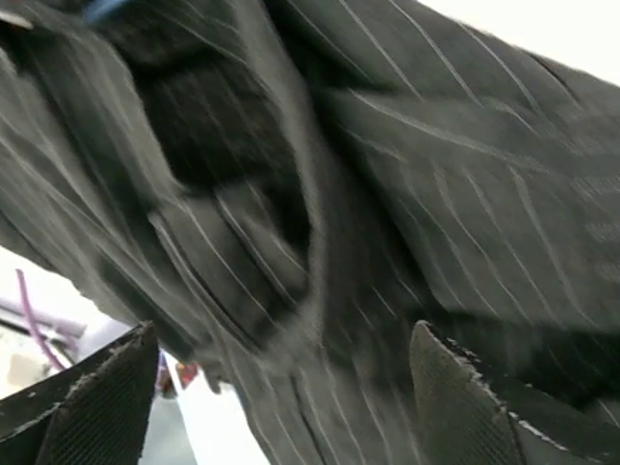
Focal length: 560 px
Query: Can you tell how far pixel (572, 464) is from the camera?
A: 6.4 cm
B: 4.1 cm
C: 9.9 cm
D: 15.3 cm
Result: A
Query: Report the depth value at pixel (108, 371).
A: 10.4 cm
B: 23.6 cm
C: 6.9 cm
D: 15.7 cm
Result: A
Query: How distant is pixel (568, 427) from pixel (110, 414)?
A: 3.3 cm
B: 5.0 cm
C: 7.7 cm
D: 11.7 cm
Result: C
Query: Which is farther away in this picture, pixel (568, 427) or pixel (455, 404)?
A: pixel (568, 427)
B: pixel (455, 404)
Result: B
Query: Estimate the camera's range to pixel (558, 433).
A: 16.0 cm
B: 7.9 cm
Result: B
